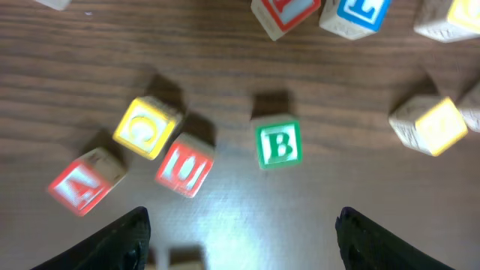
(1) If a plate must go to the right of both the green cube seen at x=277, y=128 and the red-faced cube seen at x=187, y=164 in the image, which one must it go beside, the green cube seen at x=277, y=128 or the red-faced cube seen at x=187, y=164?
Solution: the green cube
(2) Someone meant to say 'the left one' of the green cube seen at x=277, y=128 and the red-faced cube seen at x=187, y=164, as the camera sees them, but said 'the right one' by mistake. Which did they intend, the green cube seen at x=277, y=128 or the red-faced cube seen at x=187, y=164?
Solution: the red-faced cube
